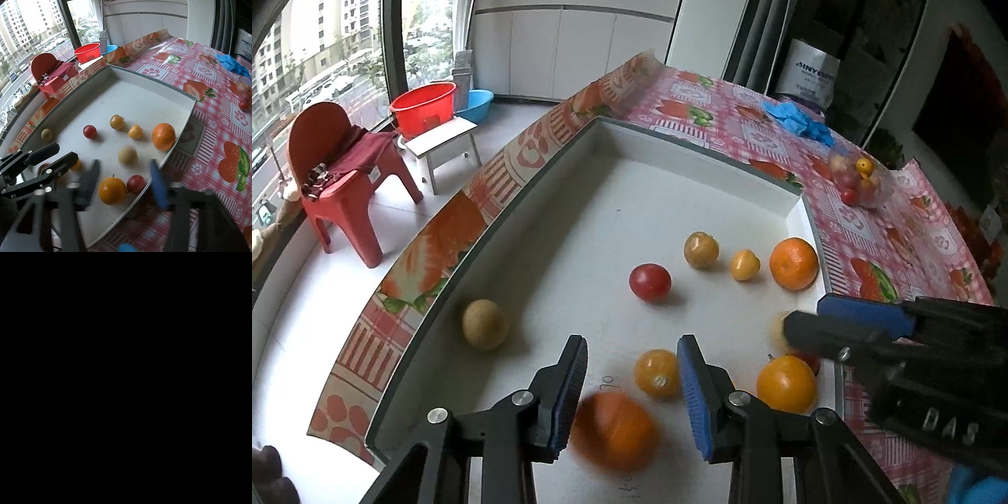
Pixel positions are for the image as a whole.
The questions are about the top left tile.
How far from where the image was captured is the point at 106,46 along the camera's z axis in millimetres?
1339

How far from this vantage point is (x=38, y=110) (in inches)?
7.93

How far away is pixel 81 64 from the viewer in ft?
4.00

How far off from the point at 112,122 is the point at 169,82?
171 millimetres

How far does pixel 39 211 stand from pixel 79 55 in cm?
150.4

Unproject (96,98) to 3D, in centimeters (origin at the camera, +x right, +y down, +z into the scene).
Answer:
(-6.3, -5.9, 24.2)

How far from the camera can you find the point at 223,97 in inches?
8.41

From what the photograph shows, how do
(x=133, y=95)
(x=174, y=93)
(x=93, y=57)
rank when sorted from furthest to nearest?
(x=93, y=57) → (x=133, y=95) → (x=174, y=93)

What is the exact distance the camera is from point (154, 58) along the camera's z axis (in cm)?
32.2

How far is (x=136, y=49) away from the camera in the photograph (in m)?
0.35

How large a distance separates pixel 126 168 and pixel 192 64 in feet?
1.18

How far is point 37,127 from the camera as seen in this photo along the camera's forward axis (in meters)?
0.18

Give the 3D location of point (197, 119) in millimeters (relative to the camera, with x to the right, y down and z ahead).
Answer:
(131, -13, 191)

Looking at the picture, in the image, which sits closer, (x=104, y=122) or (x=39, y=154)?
(x=39, y=154)

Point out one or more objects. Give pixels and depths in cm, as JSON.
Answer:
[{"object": "orange fruit", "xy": [112, 191], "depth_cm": 11.6}]

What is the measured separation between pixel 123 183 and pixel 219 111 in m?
0.23

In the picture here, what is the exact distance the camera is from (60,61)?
0.99 m

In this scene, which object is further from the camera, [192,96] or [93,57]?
[93,57]
